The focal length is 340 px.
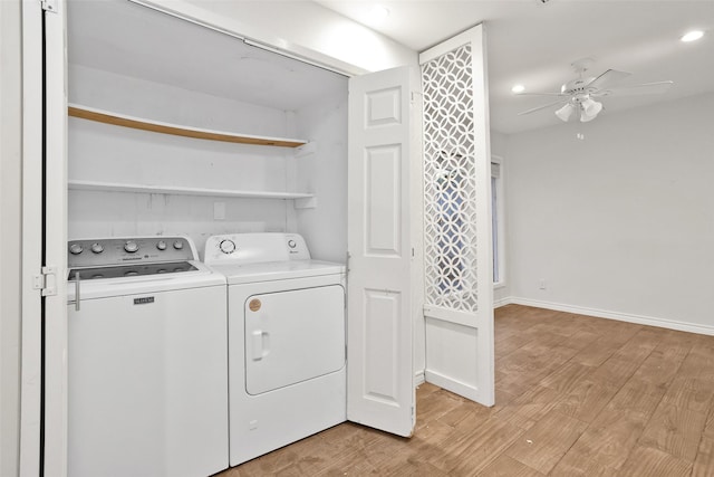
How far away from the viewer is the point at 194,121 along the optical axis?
94.7 inches

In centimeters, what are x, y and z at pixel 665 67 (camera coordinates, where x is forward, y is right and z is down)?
(306, 278, -154)

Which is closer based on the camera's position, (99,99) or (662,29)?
(99,99)

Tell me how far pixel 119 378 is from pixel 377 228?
142 cm

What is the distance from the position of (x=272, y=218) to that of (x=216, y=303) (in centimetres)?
121

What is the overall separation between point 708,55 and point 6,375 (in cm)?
485

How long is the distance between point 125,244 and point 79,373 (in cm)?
87

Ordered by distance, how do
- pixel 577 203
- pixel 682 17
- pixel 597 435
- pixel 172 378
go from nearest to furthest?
pixel 172 378 → pixel 597 435 → pixel 682 17 → pixel 577 203

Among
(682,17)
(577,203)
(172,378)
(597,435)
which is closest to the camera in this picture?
(172,378)

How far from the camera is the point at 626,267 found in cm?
425

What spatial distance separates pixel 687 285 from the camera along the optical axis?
3852mm

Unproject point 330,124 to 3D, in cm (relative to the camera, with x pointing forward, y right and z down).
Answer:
(244, -19, -82)

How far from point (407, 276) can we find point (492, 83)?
2550 millimetres

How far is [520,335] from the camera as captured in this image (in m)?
3.75

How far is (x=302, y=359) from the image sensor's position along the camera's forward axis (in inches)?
75.7

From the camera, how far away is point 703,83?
11.2ft

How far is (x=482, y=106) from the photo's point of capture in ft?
7.50

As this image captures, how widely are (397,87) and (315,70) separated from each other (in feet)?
1.81

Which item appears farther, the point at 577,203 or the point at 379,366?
the point at 577,203

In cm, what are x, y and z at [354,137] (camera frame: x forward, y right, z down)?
(207, -2, -61)

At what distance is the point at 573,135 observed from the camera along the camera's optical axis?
15.0ft

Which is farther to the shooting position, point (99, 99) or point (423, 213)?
point (423, 213)

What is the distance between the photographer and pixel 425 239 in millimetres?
2697
